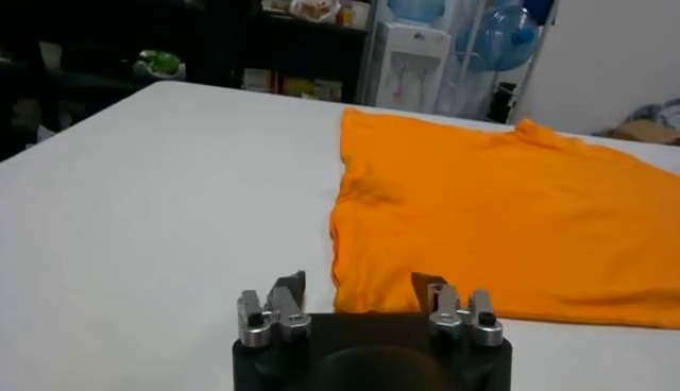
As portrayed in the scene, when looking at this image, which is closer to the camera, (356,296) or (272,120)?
(356,296)

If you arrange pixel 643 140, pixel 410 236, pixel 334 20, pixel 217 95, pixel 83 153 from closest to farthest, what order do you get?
pixel 410 236
pixel 83 153
pixel 217 95
pixel 334 20
pixel 643 140

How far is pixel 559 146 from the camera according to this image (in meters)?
0.59

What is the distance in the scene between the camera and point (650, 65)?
2063 millimetres

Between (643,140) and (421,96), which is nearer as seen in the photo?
(421,96)

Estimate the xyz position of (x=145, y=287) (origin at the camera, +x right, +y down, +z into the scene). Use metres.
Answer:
(-0.128, 0.057, 0.224)

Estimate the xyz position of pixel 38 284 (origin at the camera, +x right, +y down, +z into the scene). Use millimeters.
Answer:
(-190, 53, 215)

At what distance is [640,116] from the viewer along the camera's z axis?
7.125 feet

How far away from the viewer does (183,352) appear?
190 mm

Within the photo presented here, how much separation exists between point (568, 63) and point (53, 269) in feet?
8.19

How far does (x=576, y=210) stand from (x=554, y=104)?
2.12m

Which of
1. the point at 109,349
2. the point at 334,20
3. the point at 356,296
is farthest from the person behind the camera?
the point at 334,20

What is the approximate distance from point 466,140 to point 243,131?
0.34 metres

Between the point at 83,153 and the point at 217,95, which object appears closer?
the point at 83,153

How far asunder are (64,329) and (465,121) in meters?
0.65

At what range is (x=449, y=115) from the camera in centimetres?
210.8

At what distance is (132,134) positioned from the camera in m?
0.42

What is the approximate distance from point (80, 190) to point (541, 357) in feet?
1.25

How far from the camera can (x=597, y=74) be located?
2069 millimetres

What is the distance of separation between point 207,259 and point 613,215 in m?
0.44

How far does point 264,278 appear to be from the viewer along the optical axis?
0.806 feet

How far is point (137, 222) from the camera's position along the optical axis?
0.914ft

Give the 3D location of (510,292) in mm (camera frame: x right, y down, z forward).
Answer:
(125, 70, 260)
